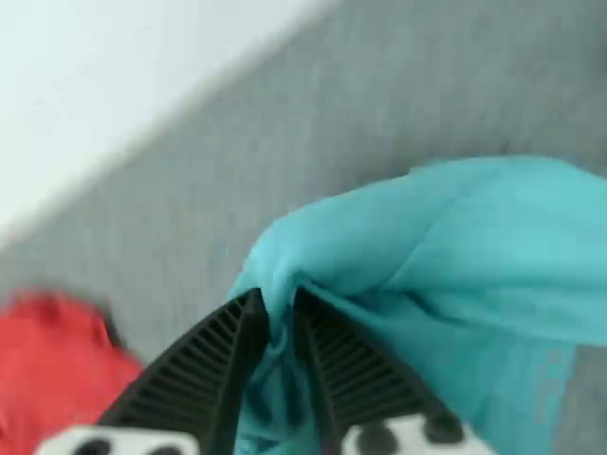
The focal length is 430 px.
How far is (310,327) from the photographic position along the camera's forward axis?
0.113 meters

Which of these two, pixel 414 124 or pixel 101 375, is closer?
pixel 101 375

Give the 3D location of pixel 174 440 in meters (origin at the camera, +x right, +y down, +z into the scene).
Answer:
(-0.021, 0.035, 0.072)

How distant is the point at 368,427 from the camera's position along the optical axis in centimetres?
7.6

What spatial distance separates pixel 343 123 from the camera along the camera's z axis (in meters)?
0.392

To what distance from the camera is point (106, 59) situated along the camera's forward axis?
37.3 cm

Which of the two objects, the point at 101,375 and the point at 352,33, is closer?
the point at 101,375

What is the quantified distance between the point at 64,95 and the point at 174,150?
0.335 ft

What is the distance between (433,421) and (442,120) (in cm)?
33.1

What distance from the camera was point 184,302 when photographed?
35.8 centimetres

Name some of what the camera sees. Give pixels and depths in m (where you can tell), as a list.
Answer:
- red shirt (48, 360): 0.335 m
- teal shirt (445, 245)

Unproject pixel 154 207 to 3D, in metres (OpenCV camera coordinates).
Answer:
(-0.139, -0.020, 0.403)

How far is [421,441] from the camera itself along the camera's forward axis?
0.073m

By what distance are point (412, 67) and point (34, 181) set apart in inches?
14.55

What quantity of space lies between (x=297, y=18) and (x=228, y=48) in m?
0.084

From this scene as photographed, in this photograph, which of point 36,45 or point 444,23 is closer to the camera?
point 36,45

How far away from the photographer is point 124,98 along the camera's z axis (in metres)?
0.404

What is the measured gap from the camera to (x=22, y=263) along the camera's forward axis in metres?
0.414
